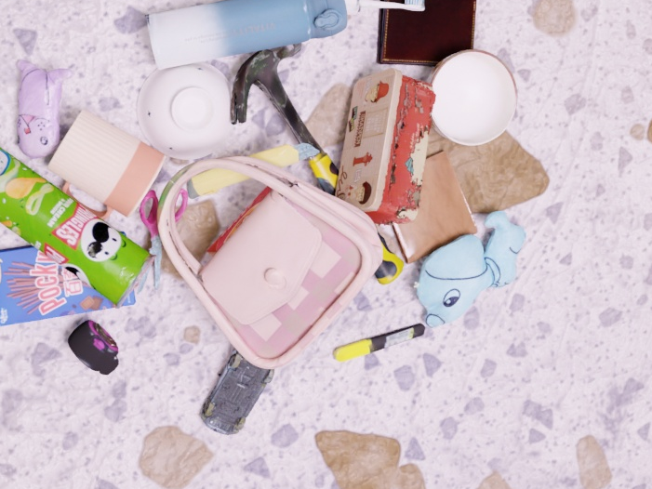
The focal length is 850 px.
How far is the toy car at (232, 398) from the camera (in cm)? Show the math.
Edges: (252, 364), (212, 430)
Actual size ≈ 9.2 cm
Apparent size = √((252 - 212)² + (430 - 364)²) = 77 px
Distance = focal length · actual size / apparent size = 850 · 9.2 / 77 = 101.6 cm
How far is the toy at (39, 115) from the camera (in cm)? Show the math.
Edges: (43, 68), (30, 158)
Actual size ≈ 10.1 cm
Apparent size = √((43 - 30)² + (158 - 68)²) = 91 px
Distance = focal length · actual size / apparent size = 850 · 10.1 / 91 = 94.3 cm
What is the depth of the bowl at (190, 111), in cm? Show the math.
Edges: (184, 65), (184, 160)
Actual size ≈ 10.8 cm
Apparent size = 160 - 65 = 95 px
Distance = focal length · actual size / apparent size = 850 · 10.8 / 95 = 96.6 cm
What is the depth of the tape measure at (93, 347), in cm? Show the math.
Edges: (74, 328), (116, 367)
Actual size ≈ 6.5 cm
Apparent size = √((116 - 74)² + (367 - 328)²) = 57 px
Distance = focal length · actual size / apparent size = 850 · 6.5 / 57 = 96.9 cm
